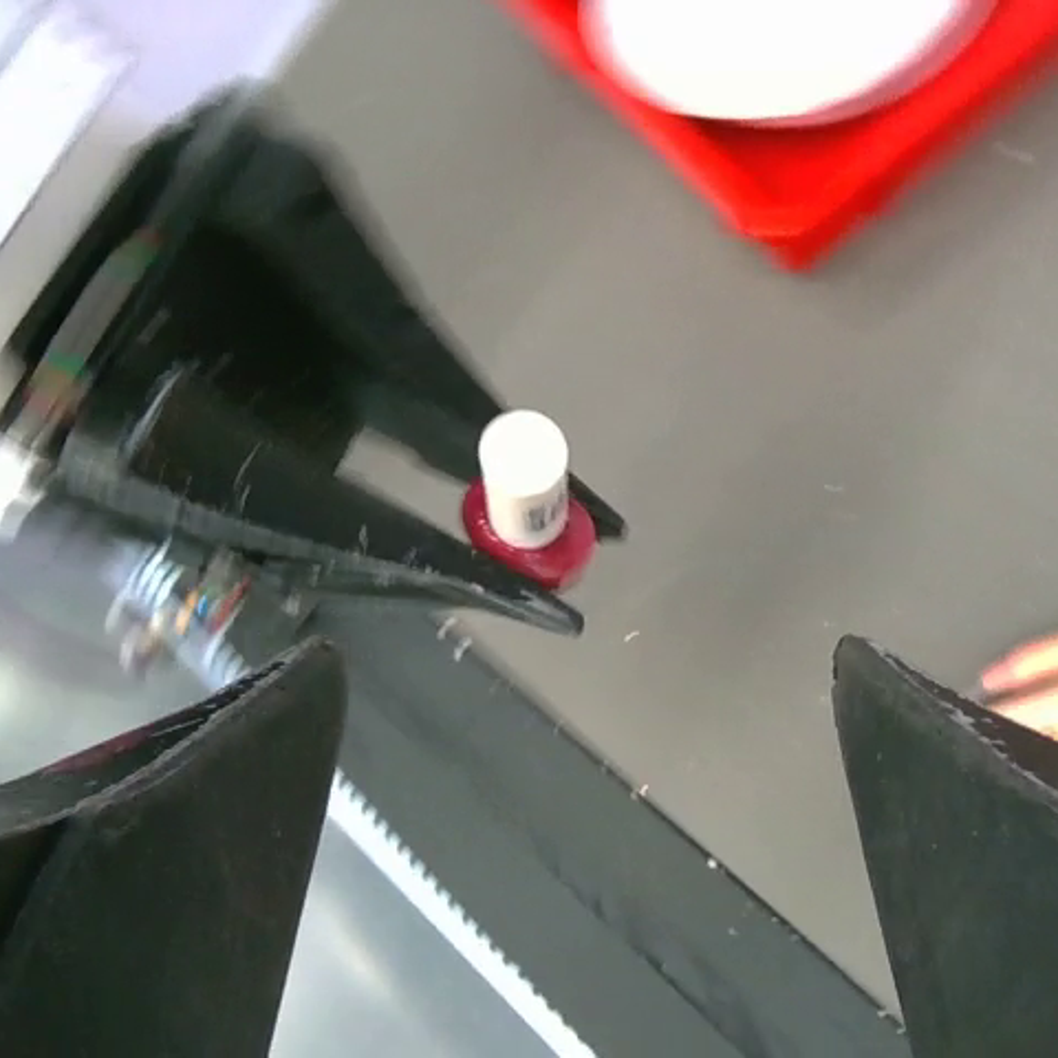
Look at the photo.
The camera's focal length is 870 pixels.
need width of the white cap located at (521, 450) 1.6 cm
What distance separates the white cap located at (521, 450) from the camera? 16.5 cm
